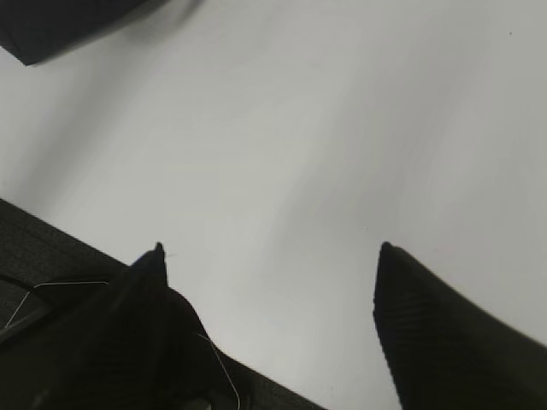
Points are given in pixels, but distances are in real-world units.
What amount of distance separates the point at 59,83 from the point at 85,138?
2.46 inches

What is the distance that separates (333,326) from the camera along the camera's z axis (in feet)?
1.099

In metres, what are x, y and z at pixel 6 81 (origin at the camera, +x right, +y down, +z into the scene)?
(-0.246, -0.099, 0.387)

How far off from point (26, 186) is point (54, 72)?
0.364ft

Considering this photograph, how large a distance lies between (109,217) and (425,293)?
31.6 cm

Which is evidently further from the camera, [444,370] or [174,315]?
[174,315]

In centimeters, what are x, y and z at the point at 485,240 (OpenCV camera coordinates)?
(17.5, 4.2, 35.1)

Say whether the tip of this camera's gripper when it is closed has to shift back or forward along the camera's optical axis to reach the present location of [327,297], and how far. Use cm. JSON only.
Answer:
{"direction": "forward", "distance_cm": 22.0}

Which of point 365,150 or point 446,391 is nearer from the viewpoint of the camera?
point 446,391

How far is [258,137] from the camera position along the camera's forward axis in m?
0.378

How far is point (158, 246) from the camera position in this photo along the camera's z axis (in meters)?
0.352

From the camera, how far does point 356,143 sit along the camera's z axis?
37.6 cm

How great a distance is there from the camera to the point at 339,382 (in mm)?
324

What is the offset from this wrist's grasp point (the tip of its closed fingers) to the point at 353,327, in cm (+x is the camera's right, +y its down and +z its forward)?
(6.3, 8.4, 21.3)

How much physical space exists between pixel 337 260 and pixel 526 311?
152 mm

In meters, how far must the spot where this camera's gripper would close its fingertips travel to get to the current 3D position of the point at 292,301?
0.229

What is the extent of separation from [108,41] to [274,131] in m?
0.182

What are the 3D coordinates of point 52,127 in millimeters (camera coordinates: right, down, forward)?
(-198, -55, 375)

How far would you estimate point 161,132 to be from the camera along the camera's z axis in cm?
38.0

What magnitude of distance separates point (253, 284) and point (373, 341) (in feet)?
0.344

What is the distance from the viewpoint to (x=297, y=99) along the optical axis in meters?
0.388

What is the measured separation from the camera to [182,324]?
33.8 cm

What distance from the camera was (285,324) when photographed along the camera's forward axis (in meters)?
0.336

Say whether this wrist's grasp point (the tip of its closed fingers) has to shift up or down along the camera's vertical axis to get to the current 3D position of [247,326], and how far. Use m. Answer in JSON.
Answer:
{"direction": "down", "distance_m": 0.084}

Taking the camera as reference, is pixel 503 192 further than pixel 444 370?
Yes
